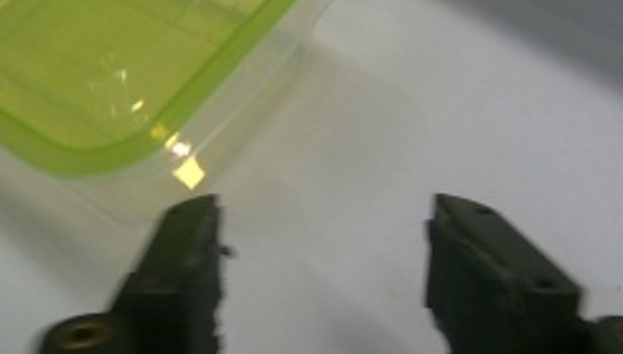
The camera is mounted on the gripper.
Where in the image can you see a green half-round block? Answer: I don't see the green half-round block anywhere in the frame.
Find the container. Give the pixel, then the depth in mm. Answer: 69,19, 204 mm
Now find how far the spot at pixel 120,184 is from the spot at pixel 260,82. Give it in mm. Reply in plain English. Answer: Close to 57 mm.
